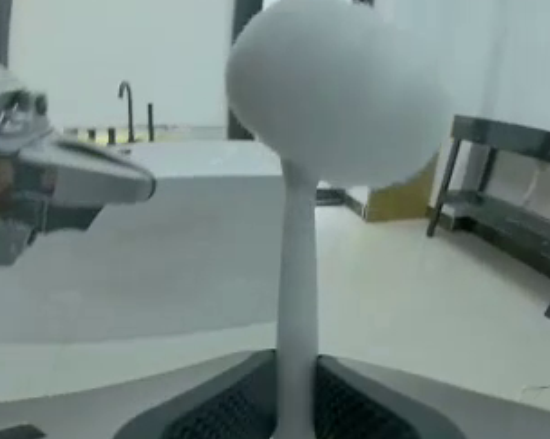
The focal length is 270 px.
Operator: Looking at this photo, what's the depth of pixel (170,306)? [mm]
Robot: 871 mm
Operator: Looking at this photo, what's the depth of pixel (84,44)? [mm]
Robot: 1436 mm
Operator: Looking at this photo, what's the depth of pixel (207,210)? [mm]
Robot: 793 mm
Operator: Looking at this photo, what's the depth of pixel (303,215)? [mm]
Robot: 131 mm
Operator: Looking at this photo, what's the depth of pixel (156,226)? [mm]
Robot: 766 mm
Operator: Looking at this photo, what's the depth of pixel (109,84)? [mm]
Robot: 1586 mm
